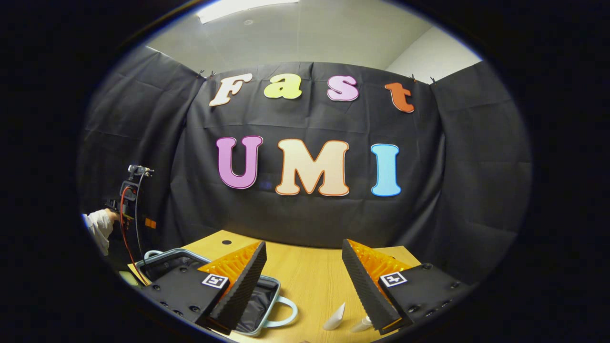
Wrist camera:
distance from the spot at pixel 314,180 to the table @ 310,271 - 50.8 cm
the table @ 310,271 camera distance - 53.8 cm
the spot at pixel 250,150 distance to camera - 80.3 cm
Euclidean distance the spot at pixel 293,201 to the spot at pixel 211,247 - 55.0 cm
the spot at pixel 293,201 distance to camera - 79.7 cm
